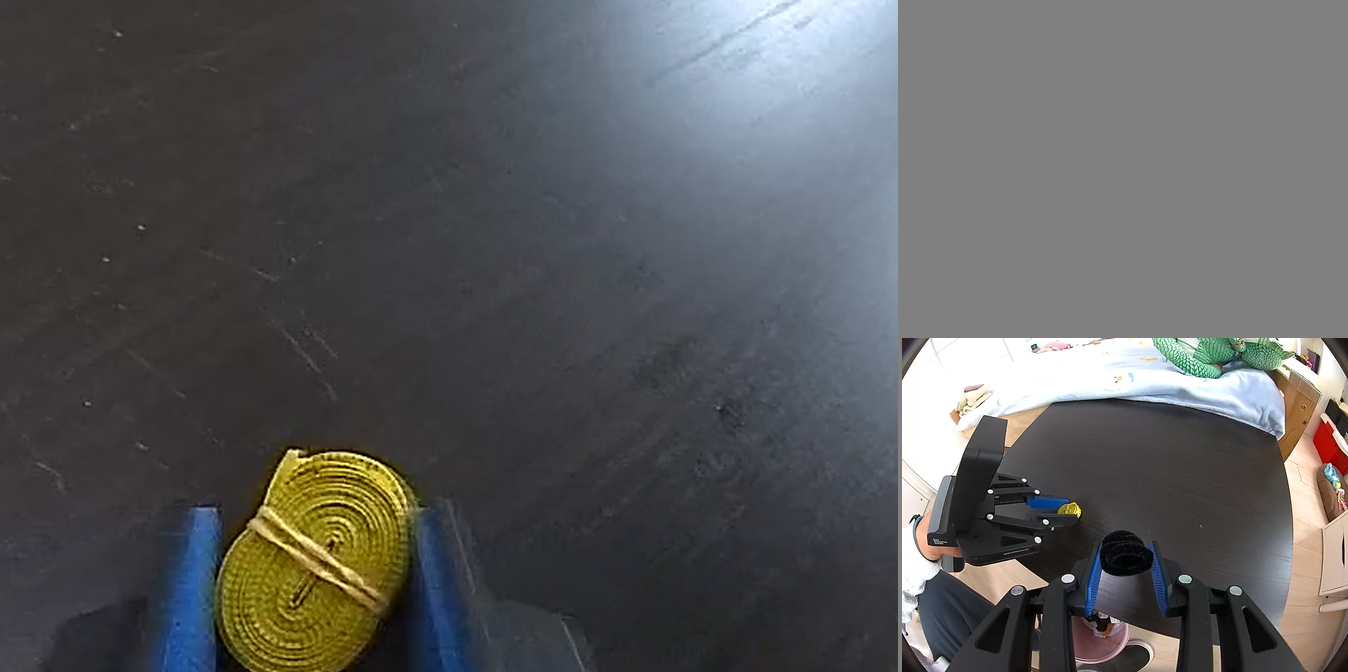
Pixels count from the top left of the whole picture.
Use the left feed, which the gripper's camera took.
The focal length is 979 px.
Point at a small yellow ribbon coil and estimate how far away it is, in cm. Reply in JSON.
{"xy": [314, 573], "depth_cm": 11.3}
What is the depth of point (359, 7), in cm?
16.9
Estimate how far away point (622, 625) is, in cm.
12.6
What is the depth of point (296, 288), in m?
0.145
